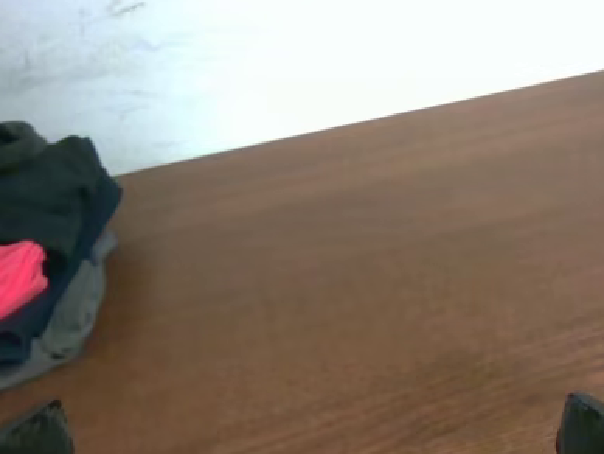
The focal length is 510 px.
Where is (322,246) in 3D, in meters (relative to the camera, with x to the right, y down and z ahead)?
(0.017, 0.016, 0.418)

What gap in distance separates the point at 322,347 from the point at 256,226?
165 mm

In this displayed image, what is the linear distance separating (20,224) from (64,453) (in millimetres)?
290

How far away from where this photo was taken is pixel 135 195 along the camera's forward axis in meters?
0.547

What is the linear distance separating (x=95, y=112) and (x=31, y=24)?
9.9cm

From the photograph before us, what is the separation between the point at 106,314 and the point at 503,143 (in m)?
0.410

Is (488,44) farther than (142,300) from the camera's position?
Yes

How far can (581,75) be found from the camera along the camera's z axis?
63.7 cm

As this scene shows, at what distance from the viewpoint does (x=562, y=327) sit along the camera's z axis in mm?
307

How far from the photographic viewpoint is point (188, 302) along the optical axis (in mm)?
385

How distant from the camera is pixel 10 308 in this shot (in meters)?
0.300

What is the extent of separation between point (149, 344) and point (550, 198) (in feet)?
1.127

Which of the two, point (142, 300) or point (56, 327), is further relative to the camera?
point (142, 300)

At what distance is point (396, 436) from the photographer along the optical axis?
0.868 ft

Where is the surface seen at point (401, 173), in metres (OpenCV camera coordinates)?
(0.099, -0.053, 0.499)

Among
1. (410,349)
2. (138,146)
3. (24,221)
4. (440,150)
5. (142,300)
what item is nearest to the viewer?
(410,349)

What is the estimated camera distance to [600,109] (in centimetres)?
54.9

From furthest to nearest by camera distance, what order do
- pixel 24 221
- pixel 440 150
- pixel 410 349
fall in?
pixel 440 150, pixel 24 221, pixel 410 349

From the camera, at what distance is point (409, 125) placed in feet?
1.939

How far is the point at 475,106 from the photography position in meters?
0.604

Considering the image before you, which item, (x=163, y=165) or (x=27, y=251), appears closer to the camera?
(x=27, y=251)

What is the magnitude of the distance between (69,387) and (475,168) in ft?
1.286

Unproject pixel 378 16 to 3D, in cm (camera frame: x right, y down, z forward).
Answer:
(8.4, -23.1, 55.9)
